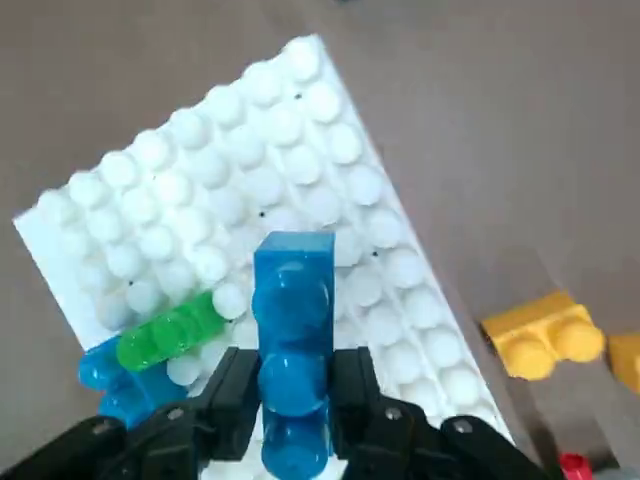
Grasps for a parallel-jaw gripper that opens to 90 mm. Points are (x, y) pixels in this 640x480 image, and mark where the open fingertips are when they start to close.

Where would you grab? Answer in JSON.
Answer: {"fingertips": [[159, 296], [191, 359]]}

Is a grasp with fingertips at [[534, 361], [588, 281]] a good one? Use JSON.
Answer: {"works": false, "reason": "finger_hits_object"}

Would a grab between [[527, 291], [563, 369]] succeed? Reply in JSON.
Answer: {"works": true}

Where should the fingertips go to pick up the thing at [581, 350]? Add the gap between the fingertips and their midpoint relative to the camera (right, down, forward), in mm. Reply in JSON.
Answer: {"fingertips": [[502, 295], [563, 373]], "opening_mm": 72, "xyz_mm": [149, 64, 273]}

